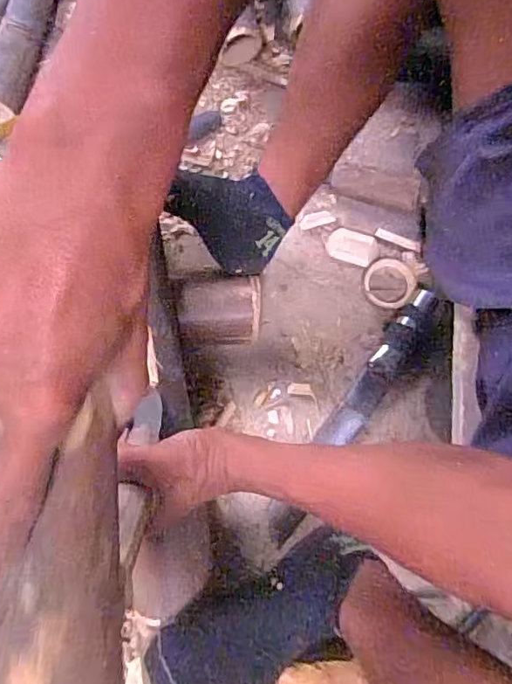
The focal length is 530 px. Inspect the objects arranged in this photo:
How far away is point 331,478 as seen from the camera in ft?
1.290

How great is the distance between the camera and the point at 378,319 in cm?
67.3

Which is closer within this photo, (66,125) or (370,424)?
(66,125)

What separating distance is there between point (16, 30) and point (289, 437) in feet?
2.225

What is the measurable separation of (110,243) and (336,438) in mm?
483

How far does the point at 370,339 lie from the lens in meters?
0.668

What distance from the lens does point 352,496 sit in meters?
0.380

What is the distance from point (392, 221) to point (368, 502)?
17.18 inches

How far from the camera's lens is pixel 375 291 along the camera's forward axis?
68.0 cm

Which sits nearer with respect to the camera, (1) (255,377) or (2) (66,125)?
(2) (66,125)

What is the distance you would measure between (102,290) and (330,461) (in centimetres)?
25.9

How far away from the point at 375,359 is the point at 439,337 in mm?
80

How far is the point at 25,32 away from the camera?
68.9cm

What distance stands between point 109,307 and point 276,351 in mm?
464

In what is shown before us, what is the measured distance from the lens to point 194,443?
428 millimetres

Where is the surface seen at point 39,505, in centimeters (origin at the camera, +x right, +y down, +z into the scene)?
(-9.1, 6.5, 22.0)

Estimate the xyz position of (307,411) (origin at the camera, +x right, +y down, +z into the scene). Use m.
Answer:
(0.054, 0.071, 0.632)

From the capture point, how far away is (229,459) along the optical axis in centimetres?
42.1

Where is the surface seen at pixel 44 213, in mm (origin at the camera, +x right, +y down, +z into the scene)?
(-73, -46, 169)

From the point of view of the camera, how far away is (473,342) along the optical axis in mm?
559
